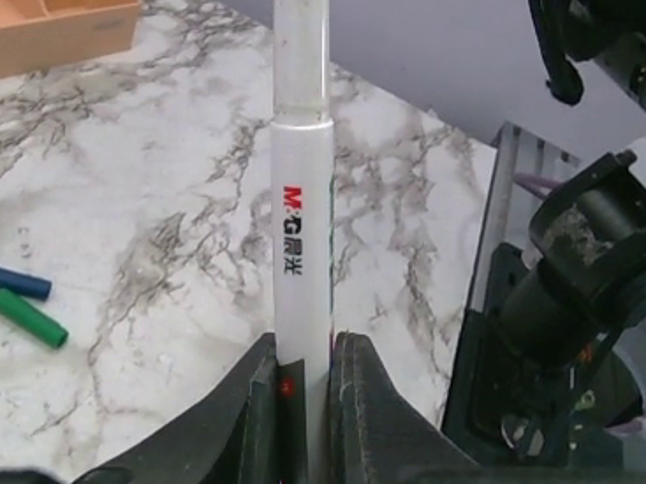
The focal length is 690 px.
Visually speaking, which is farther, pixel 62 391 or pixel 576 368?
pixel 576 368

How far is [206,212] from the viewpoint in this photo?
47.1 centimetres

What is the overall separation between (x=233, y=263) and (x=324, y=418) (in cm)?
33.2

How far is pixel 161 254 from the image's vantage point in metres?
0.428

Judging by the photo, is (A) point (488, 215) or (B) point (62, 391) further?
(A) point (488, 215)

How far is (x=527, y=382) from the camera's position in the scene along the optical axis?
457 millimetres

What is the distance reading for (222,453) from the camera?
0.083m

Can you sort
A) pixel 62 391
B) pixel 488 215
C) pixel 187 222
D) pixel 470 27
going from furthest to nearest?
1. pixel 470 27
2. pixel 488 215
3. pixel 187 222
4. pixel 62 391

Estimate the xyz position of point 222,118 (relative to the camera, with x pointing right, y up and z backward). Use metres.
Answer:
(-0.079, 0.097, -0.551)

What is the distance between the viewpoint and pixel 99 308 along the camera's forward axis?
38.4cm

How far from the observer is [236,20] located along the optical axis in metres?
0.676

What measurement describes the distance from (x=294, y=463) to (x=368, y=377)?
22 mm

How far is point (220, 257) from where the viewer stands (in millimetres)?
446

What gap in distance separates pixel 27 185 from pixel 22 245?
0.050 metres

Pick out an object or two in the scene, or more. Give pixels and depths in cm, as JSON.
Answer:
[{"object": "white pen", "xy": [301, 152], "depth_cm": 10.4}]

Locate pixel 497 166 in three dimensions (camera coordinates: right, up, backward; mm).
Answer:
(169, 73, -665)

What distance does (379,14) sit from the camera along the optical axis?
67.9cm

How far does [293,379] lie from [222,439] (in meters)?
0.031
